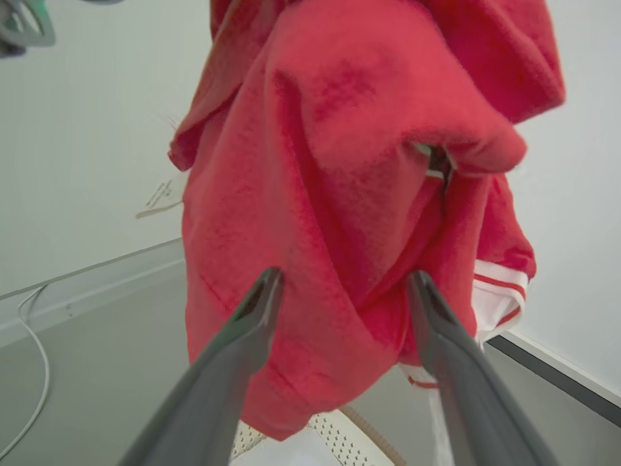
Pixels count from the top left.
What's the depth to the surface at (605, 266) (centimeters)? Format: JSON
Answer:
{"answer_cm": 48}
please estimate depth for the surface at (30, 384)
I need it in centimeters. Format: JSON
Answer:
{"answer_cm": 50}
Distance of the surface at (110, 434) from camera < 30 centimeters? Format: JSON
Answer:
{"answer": false}
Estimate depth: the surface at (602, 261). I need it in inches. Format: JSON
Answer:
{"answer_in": 19}
